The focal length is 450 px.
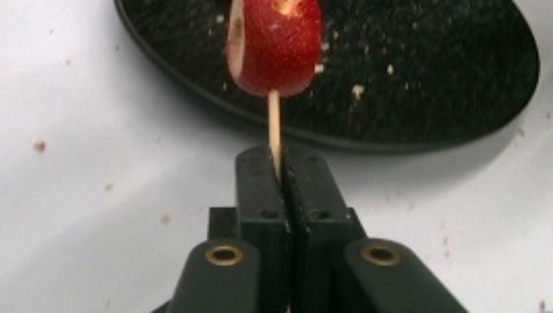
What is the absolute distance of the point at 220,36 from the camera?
20.4cm

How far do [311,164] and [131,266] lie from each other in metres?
0.080

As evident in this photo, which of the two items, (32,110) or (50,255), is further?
(32,110)

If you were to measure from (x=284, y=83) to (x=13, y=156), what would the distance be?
0.385 feet

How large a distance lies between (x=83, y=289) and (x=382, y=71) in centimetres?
15.7

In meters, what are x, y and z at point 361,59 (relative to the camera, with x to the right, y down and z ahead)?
(0.039, -0.046, 0.218)

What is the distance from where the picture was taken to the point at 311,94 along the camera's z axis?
19.1 centimetres

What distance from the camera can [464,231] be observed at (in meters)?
0.179

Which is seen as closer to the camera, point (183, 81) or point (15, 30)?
point (183, 81)

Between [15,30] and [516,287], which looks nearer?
[516,287]

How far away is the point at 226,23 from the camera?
212mm

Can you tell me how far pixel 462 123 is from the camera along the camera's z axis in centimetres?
18.7

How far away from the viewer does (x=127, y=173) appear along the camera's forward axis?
0.162 m

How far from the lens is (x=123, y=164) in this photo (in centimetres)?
16.4

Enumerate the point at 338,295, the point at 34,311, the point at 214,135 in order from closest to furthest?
1. the point at 338,295
2. the point at 34,311
3. the point at 214,135

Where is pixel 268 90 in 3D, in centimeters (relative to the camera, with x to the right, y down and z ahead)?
(-0.2, -1.4, 9.5)

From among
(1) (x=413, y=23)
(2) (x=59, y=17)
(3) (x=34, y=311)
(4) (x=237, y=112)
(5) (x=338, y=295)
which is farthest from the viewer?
(1) (x=413, y=23)

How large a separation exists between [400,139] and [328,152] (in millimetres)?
31

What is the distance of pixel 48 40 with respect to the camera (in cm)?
19.6

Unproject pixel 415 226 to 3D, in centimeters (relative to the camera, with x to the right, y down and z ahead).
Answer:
(5.2, 2.7, 17.6)

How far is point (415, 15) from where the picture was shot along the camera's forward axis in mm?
251

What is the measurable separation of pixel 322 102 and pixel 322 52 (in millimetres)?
38

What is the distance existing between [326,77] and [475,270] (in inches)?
3.81
